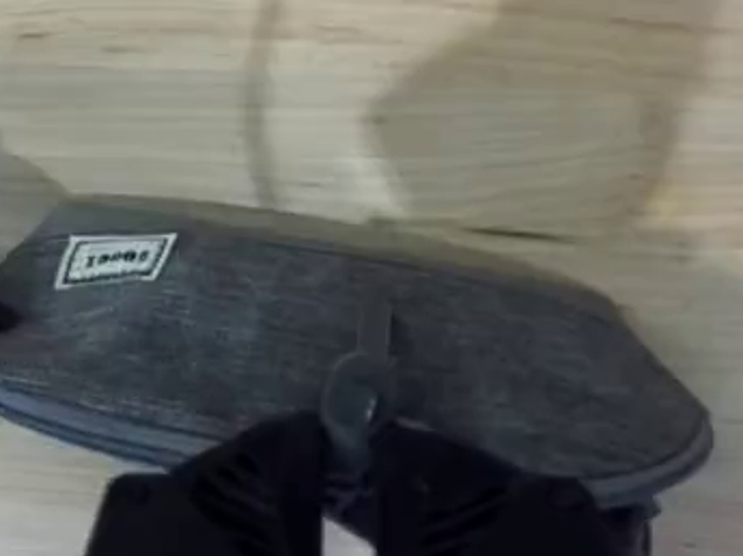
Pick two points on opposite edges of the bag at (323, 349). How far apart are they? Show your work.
Real span ≈ 20.0 cm
Edges: (24, 317), (688, 389)
Span in pixels = √((688 − 24)² + (389 − 317)²) = 668 px
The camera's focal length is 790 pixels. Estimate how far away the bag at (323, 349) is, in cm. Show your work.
Distance from the camera = focal length × real span / span in pixels = 790 × 20.0 / 668 = 23.7 cm
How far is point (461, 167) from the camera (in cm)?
25.4
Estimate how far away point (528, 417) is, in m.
0.214
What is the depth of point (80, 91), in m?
0.267
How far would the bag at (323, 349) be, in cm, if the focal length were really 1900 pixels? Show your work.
Distance from the camera = focal length × real span / span in pixels = 1900 × 20.0 / 668 = 56.9 cm
